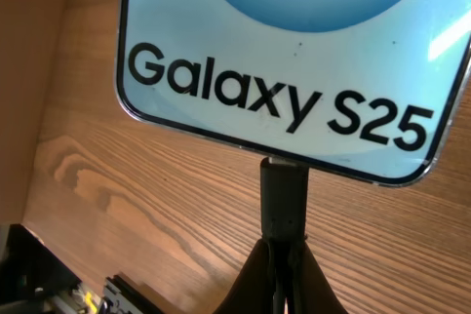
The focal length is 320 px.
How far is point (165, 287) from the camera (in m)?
0.455
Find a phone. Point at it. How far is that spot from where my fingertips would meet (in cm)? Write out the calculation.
Where the fingertips would meet: at (282, 253), depth ≈ 9.5 cm
Phone: at (299, 60), depth ≈ 6.1 cm
Forward = object depth - fingertip depth = 6.1 - 9.5 = -3.4 cm
Right of the fingertips ≈ 0.4 cm
Down from the fingertips ≈ -5.0 cm
Total distance = sqrt(forward^2 + right^2 + down^2) = sqrt((-3.4)^2 + 0.4^2 + (-5.0)^2) = 6.1 cm
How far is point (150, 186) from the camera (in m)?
0.492
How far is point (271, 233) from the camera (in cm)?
8.8
